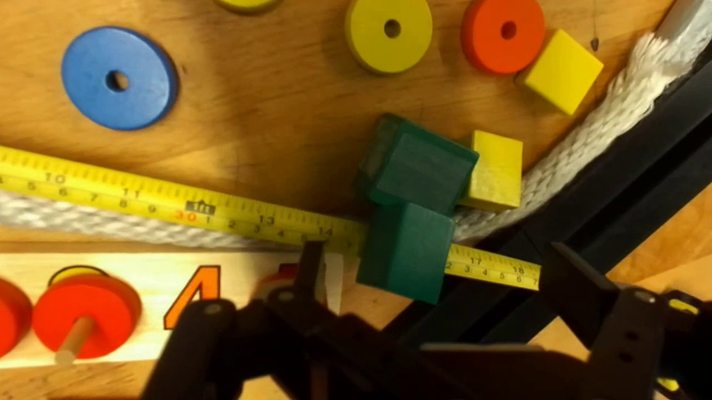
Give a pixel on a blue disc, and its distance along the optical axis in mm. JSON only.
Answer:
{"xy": [120, 78], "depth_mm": 158}

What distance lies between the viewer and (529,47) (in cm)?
18.1

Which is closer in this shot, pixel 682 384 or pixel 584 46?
pixel 682 384

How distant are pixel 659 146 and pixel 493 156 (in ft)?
0.322

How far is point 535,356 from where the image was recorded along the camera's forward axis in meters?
0.093

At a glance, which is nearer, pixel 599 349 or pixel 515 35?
pixel 599 349

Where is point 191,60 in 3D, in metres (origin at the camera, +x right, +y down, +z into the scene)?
(-0.067, -0.057, 0.163)

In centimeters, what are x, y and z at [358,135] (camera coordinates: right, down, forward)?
(0.0, -3.0, 18.8)

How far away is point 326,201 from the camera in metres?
0.195

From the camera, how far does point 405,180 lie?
0.532 feet

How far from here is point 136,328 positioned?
0.182 m

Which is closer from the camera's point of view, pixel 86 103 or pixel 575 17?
pixel 86 103

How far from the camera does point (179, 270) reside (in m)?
0.178

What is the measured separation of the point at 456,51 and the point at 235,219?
122mm

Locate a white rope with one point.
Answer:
[617,106]

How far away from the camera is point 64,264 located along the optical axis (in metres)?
0.167

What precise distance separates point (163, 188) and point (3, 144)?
66 millimetres

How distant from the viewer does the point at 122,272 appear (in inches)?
6.81

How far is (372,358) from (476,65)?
0.147 metres
